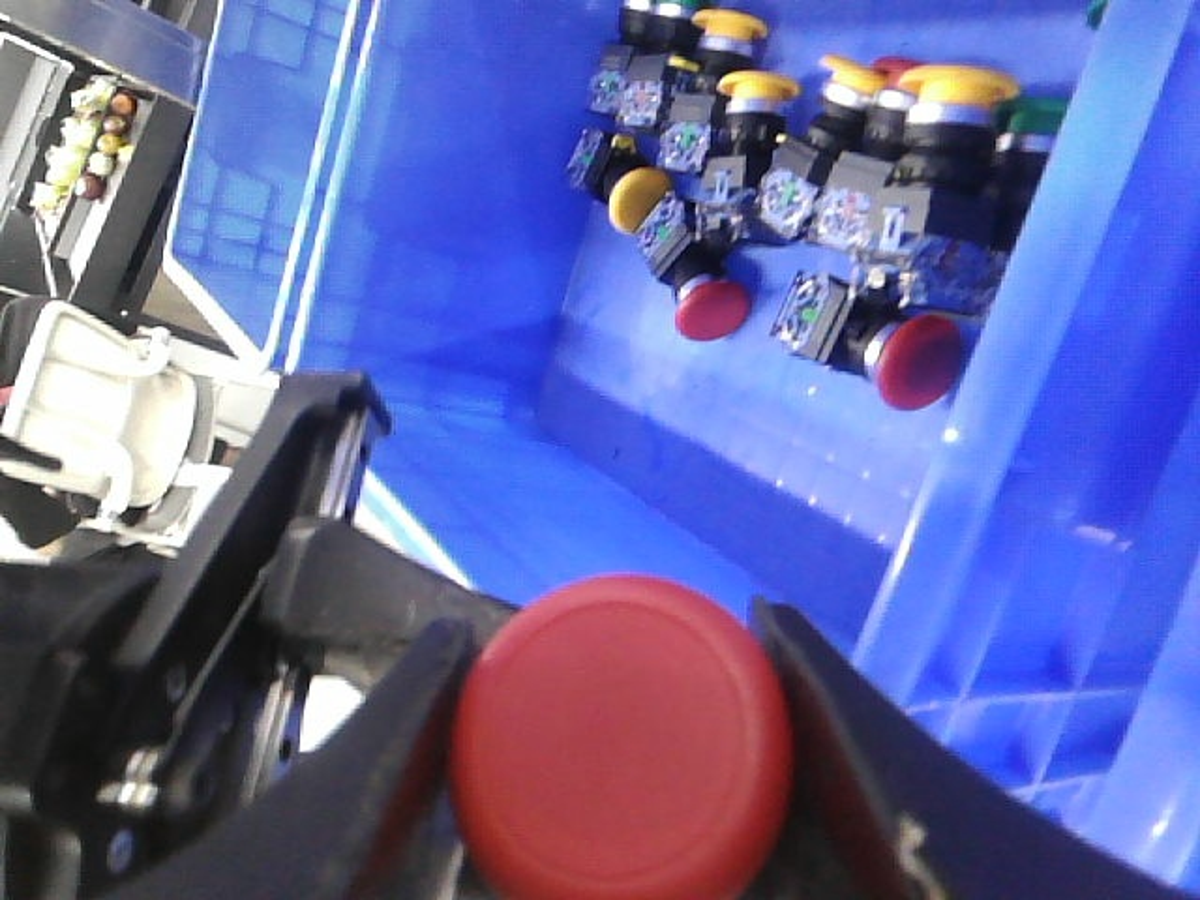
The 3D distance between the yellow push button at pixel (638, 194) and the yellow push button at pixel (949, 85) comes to 0.220 m.
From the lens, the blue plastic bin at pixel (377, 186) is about 0.521 m away.
